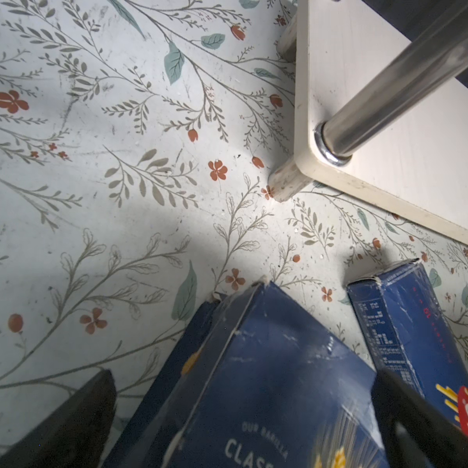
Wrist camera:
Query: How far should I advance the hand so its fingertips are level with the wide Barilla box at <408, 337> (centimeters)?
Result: 8 centimeters
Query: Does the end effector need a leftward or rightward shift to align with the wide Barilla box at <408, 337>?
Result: Right
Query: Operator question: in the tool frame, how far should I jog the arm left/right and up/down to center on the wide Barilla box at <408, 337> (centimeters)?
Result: 12 centimeters to the right; 6 centimeters down
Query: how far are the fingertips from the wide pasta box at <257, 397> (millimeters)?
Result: 10 millimeters
